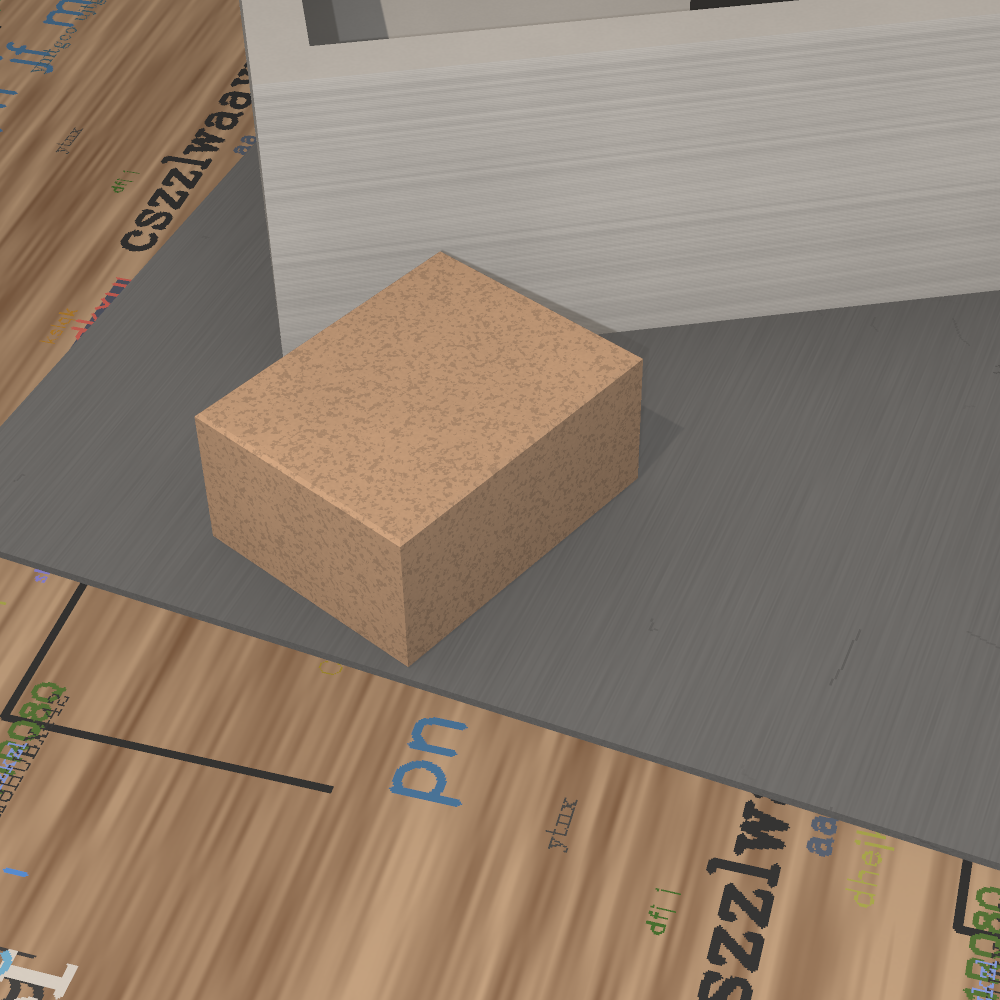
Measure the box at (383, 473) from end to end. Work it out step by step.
Physical size ≈ 8.1 cm
Edges: (266, 570), (570, 320)
Apparent size = √((570 − 266)² + (570 − 320)²) = 394 px
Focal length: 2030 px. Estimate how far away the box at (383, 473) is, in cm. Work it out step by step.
Depth = focal length × physical size ÷ apparent size = 2030 × 8.1 ÷ 394 = 41.7 cm
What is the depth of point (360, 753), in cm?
38.5
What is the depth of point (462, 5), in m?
0.576
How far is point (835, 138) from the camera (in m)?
0.445
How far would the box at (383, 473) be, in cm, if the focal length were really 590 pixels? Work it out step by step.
Depth = focal length × physical size ÷ apparent size = 590 × 8.1 ÷ 394 = 12.1 cm
